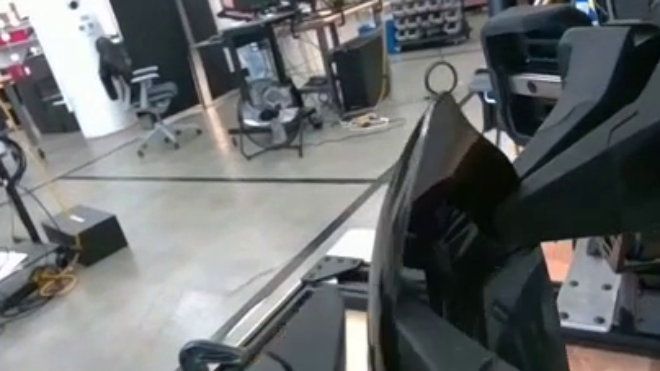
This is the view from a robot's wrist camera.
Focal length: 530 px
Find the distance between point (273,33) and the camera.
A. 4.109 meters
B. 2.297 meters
A. 4.109 meters
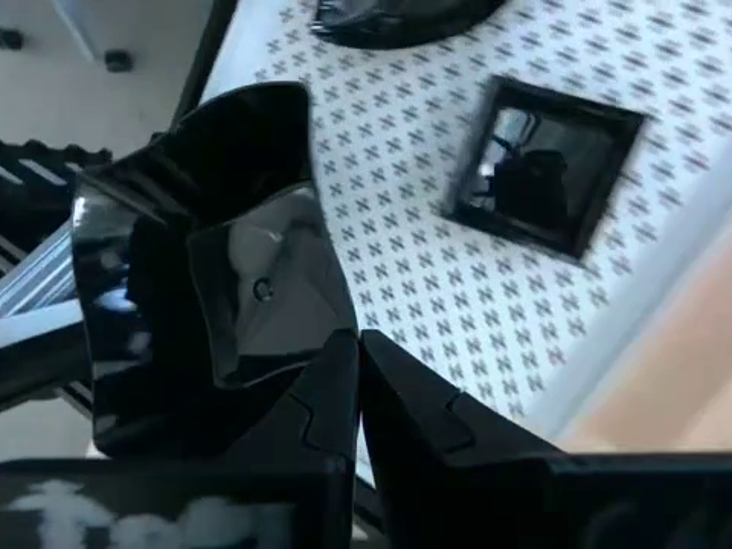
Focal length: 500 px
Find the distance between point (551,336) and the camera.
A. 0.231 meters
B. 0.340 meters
A. 0.231 meters
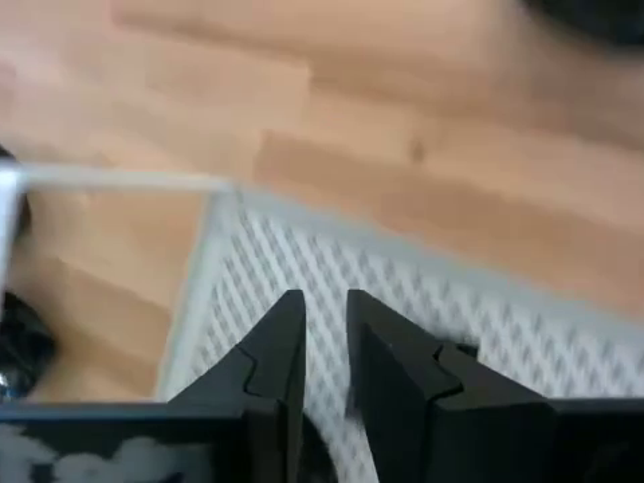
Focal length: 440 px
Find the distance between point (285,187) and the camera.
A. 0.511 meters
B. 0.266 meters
B. 0.266 meters
